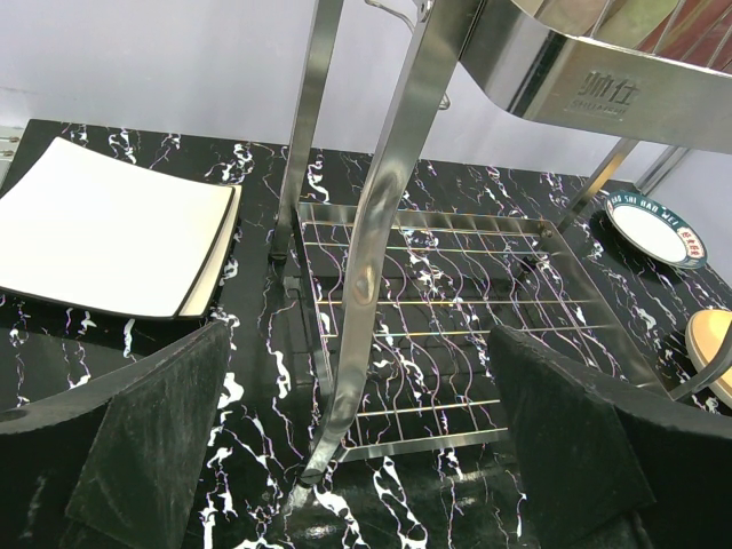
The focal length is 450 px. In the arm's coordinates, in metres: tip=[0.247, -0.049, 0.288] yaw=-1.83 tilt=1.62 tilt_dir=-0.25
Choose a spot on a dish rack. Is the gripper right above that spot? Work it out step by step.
Dish rack: pixel (397, 336)
Going straight down, the gripper lands at: (270, 539)
Error right in the picture ~ 0.113 m
Error up in the picture ~ 0.216 m
Picture right, in the arm's axes = (cos(yaw), sin(yaw)) = (cos(-1.83), sin(-1.83)) = (-0.256, -0.967)
Picture up, in the arm's axes = (-sin(yaw), cos(yaw)) = (0.967, -0.256)
Move = error right * picture right + error up * picture up = 0.113 * (-0.256, -0.967) + 0.216 * (0.967, -0.256) = (0.180, -0.165) m
Goal = tip + move = (0.247, -0.049) + (0.180, -0.165) = (0.427, -0.214) m
Length of the move = sqrt(0.180**2 + (-0.165)**2) = 0.244 m
Lined up (within 0.02 m)? 0.244 >= 0.02, so no
